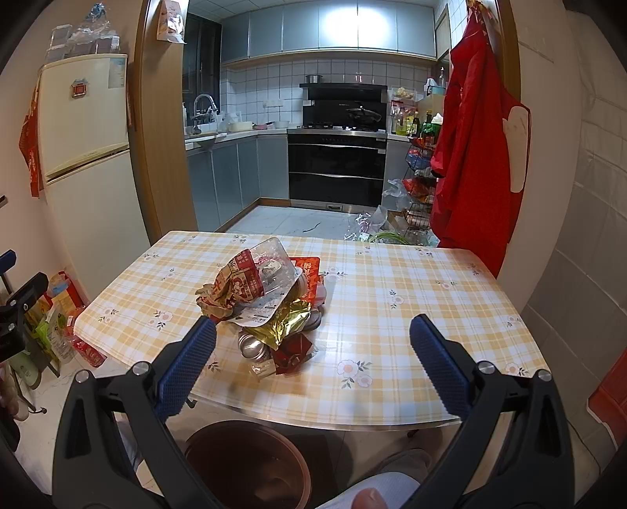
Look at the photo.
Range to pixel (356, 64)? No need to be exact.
Approx. 198 centimetres.
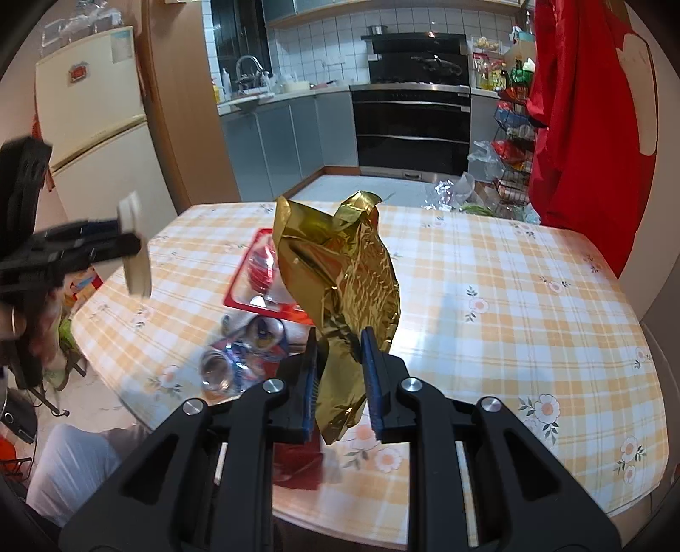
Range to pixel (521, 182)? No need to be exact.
Approx. 110 centimetres.
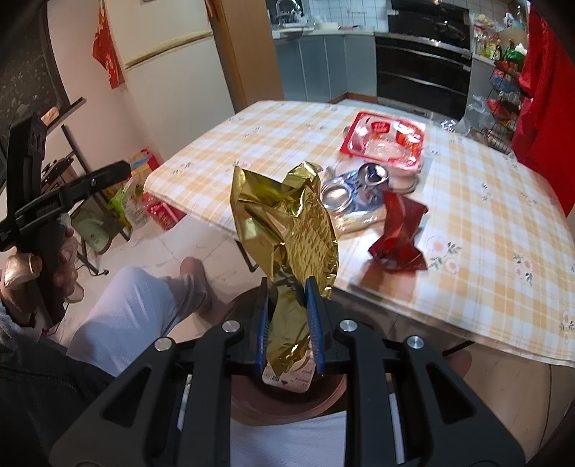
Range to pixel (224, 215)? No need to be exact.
Approx. 39 centimetres.
